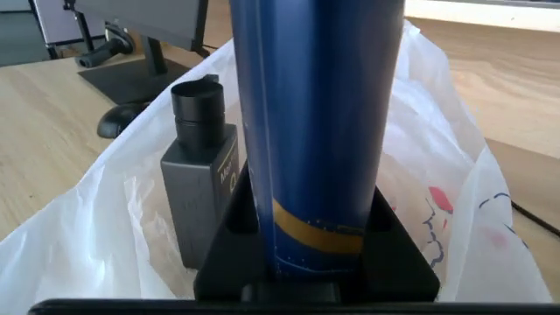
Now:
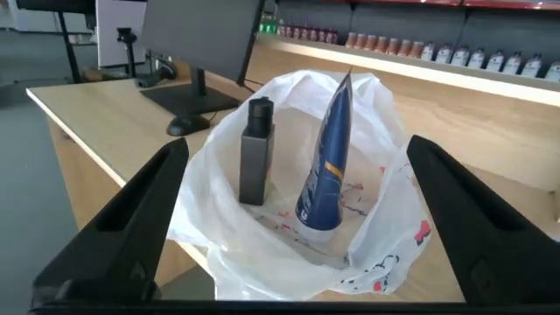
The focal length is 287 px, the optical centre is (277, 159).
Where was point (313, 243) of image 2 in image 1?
out of view
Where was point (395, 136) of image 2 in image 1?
[460, 132]
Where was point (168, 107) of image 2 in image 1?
[108, 92]
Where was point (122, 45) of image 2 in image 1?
[71, 15]
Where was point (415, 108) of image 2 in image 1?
[456, 73]
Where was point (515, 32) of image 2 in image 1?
out of view
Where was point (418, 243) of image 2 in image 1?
out of view
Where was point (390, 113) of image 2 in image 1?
[446, 88]
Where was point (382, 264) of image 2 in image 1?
out of view
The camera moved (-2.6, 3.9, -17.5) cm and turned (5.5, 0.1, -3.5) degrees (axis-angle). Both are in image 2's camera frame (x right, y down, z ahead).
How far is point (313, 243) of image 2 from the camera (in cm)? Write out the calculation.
Match in image 1: out of view, so can't triangulate
Depth by eye ≈ 32.7 cm
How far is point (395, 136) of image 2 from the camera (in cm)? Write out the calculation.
Match in image 1: (460, 132)
Lens distortion: small
Corrected for the turn = (460, 132) rotated by (-5.5, -0.1, 3.5) degrees = (459, 171)
Parallax in x = 459 − 395 = 64 px
Pixels from centre = 459 − 277 = 182 px
Depth = (focal length × move right − pixels from centre × move ahead) / parallax = (287 × (-2.6) − 182 × (-17.5)) / 64 = (-746.2 − (-3185)) / 64 = 2438.8 / 64 = 38.1 cm
